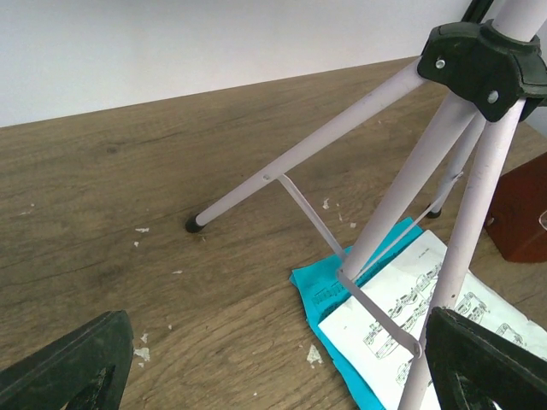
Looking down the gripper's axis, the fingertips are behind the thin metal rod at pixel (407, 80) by 12.2 centimeters.
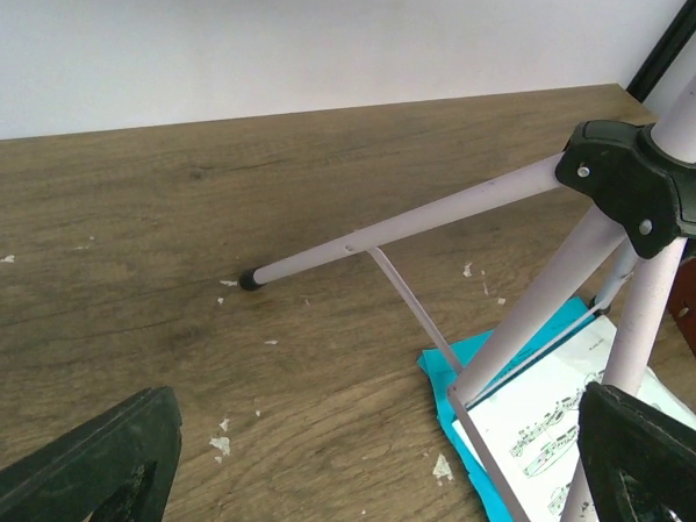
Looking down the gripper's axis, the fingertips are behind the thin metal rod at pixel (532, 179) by 12.0 centimeters.
